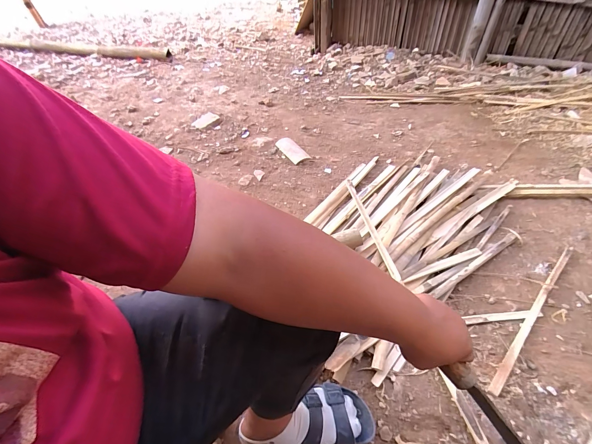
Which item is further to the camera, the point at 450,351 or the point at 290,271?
the point at 450,351

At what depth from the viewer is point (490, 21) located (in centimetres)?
166.0

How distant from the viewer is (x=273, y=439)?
507 mm

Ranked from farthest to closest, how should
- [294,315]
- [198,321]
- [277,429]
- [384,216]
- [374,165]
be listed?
[374,165]
[384,216]
[277,429]
[198,321]
[294,315]

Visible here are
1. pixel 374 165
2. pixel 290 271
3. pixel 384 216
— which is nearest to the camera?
pixel 290 271

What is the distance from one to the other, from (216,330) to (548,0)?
2.256 metres

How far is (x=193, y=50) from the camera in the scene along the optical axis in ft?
7.872

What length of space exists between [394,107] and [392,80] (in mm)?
297

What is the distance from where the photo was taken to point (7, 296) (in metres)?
0.178

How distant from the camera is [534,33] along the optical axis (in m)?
1.642

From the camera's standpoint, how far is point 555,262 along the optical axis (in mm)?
841

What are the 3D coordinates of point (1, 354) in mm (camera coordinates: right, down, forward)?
(-172, 77, 166)

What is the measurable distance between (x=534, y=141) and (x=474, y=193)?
58.3cm

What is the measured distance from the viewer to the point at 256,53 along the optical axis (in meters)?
2.245

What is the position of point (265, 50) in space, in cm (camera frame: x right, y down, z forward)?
(-24.4, -136.3, 226.9)

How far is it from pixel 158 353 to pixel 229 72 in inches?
82.48

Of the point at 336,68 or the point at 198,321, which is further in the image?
the point at 336,68

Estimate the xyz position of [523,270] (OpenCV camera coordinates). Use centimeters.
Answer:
(66.3, 14.2, 83.0)

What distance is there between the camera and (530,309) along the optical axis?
0.748 m

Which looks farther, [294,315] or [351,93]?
[351,93]

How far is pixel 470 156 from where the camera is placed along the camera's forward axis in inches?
49.04

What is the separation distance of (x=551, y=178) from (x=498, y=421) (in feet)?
3.746

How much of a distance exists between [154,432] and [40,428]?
137 millimetres
